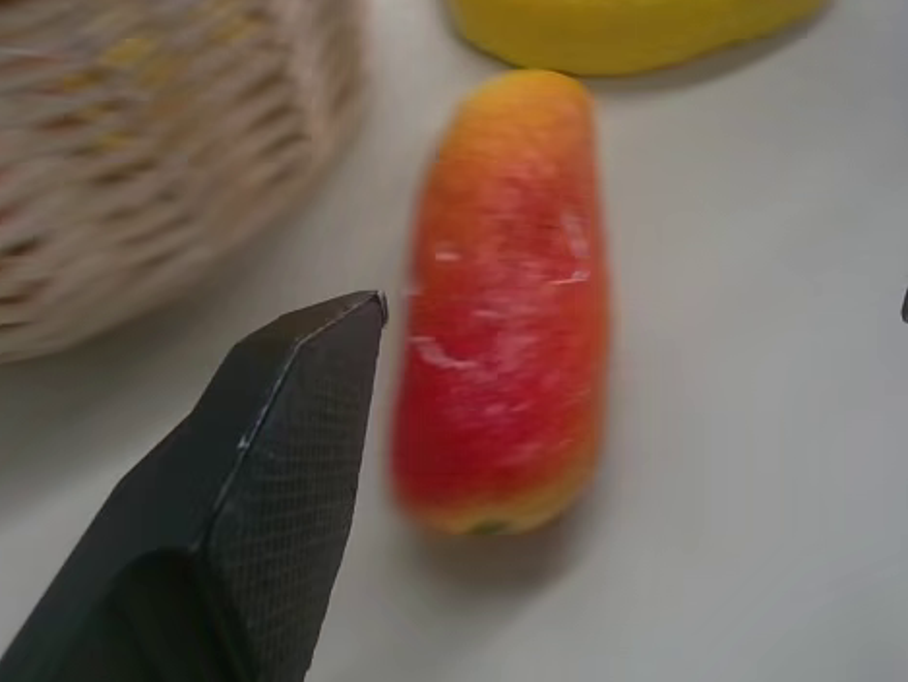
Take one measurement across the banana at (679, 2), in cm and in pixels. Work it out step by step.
True size ≈ 13.4 cm
Opposite edges: (450, 6), (826, 0)
Size in pixels = √((826 − 450)² + (6 − 0)²) = 376 px
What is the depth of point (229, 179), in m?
0.161
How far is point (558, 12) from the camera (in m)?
0.243
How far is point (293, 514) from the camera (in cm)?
6.9
